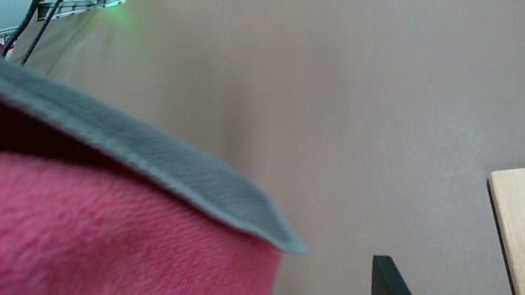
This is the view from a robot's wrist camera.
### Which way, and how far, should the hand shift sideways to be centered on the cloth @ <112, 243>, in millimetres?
Left: 49 mm.

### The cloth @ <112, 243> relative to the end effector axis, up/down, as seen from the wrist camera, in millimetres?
Up: 28 mm.

